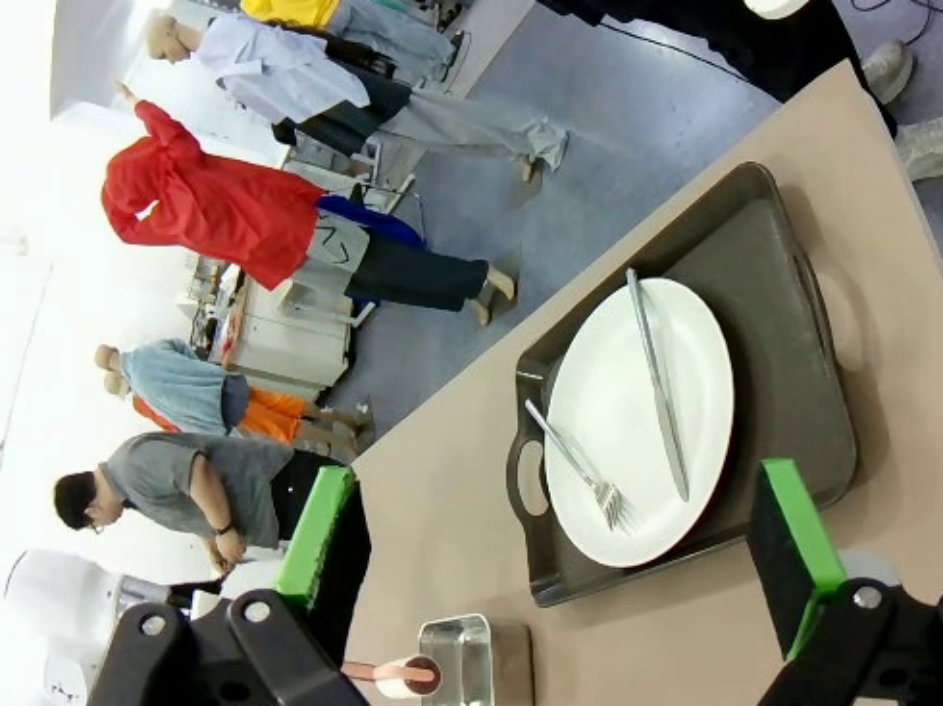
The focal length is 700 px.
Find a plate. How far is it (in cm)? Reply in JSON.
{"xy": [601, 406], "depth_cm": 66.4}
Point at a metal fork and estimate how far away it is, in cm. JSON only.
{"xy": [605, 493], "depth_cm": 62.3}
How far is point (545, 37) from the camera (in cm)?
312.5
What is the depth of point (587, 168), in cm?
248.1
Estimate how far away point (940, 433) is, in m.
0.391
